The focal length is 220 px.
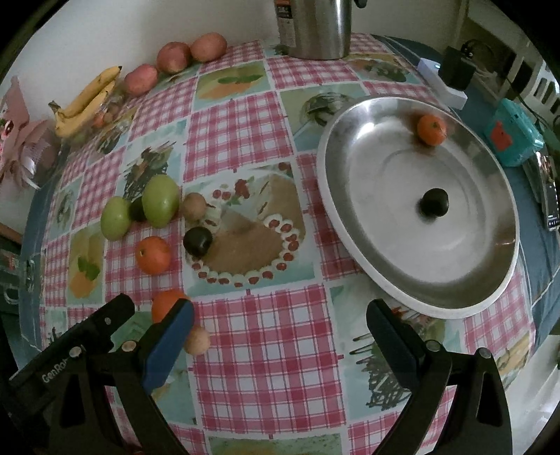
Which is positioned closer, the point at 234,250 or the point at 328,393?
the point at 328,393

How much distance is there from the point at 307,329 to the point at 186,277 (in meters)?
0.117

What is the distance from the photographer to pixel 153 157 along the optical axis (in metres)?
0.238

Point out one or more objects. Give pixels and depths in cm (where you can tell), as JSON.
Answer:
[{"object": "small tan fruit", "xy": [197, 340], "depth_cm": 14.9}, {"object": "steel tray", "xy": [385, 168], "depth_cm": 18.9}, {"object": "teal box", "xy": [515, 137]}, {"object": "steel jug", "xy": [315, 27]}]

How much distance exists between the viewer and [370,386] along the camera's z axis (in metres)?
0.133

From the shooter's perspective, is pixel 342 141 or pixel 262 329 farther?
pixel 342 141

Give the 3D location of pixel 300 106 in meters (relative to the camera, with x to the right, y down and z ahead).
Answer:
(0.026, -0.165, 0.226)

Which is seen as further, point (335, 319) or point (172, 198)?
point (172, 198)

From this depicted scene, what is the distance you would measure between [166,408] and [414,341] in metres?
0.223

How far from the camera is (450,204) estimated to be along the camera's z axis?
0.170 meters

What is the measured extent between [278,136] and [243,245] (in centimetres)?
12.6

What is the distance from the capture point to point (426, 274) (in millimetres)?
155

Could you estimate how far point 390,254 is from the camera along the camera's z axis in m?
0.165

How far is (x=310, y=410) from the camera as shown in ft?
0.435

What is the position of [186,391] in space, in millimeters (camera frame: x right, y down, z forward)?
(-85, 139, 149)

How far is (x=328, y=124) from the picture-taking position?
0.567 ft

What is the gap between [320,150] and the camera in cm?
16.6

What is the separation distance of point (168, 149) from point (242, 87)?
0.138 metres
